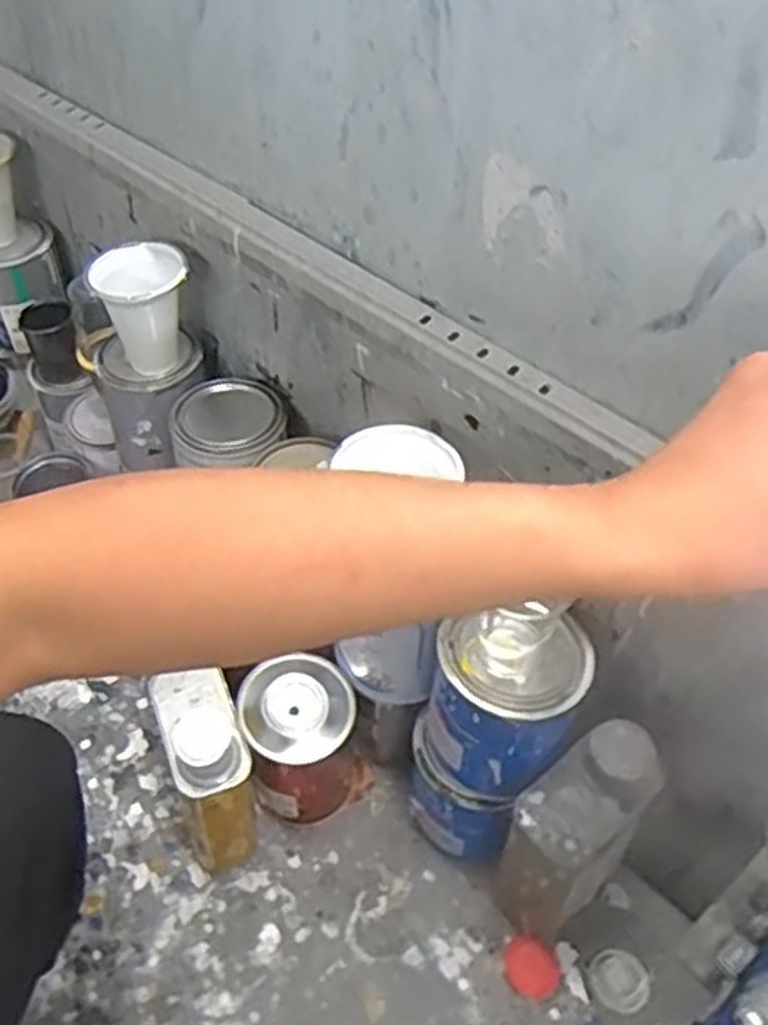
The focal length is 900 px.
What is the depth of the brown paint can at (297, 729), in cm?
81.2
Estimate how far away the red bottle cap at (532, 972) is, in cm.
73.7
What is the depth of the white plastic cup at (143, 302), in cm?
86.4
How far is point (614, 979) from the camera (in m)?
0.725
